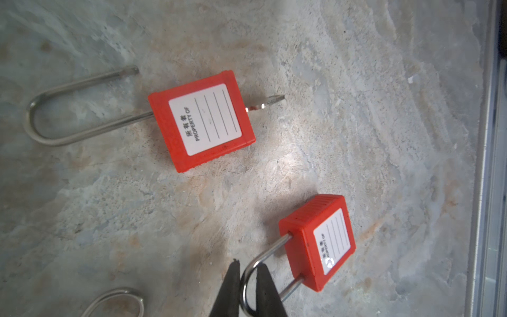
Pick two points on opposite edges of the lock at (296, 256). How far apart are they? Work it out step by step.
Actual size ≈ 3.9 cm
Endpoints: (277, 240), (326, 282)
Size in pixels = √((326 − 277)² + (282 − 240)²) = 65 px
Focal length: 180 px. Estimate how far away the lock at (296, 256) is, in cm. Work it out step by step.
Distance from the camera = focal length × actual size ÷ size in pixels = 180 × 3.9 ÷ 65 = 10.8 cm
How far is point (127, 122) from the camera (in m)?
0.100
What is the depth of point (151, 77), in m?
0.103
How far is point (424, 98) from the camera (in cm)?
16.2
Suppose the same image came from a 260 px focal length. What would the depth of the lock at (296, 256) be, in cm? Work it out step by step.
Distance from the camera = focal length × actual size ÷ size in pixels = 260 × 3.9 ÷ 65 = 15.6 cm
